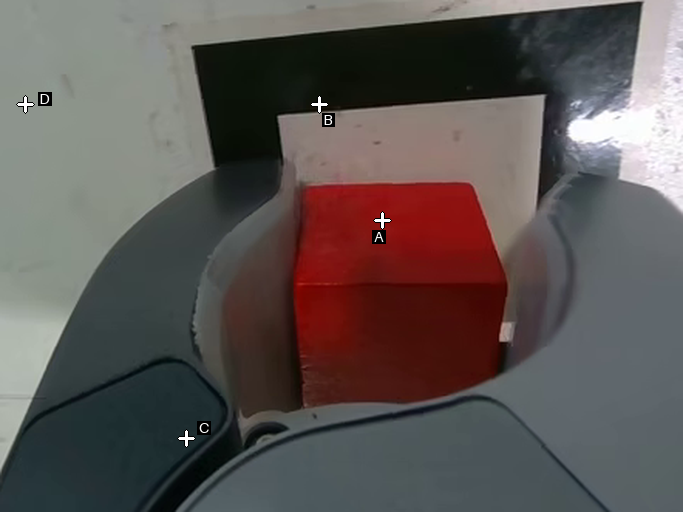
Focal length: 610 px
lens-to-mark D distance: 14 cm.
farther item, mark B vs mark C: Mark B.
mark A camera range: 13 cm.
